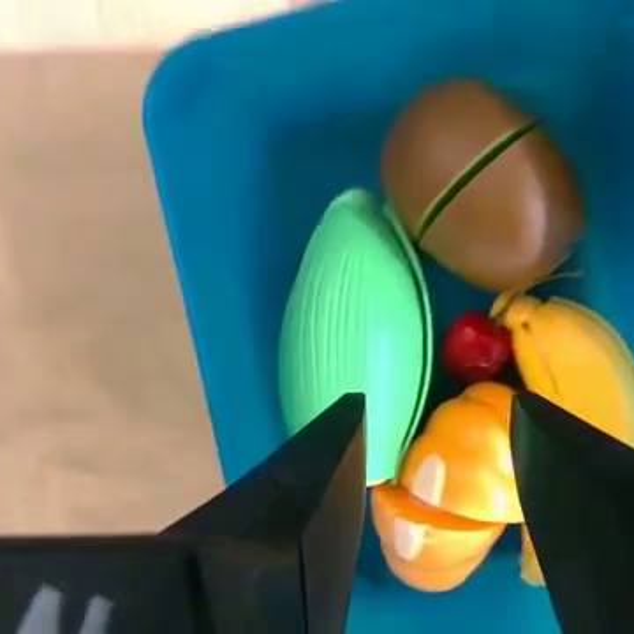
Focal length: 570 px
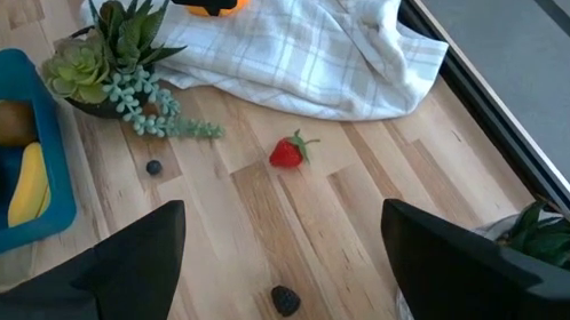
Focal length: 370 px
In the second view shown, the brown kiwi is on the left.
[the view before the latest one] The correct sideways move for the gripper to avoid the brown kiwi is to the left.
